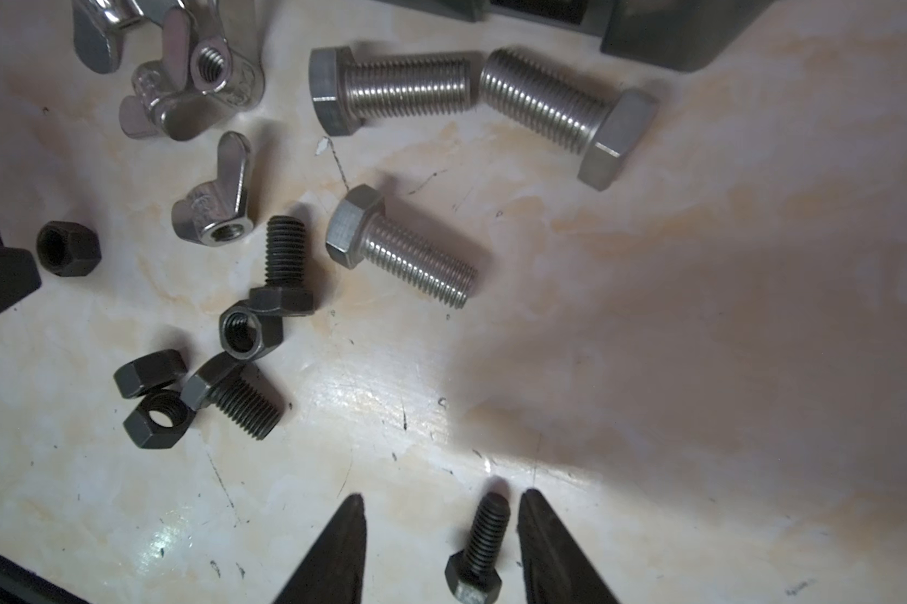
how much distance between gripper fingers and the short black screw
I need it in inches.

1.9 inches

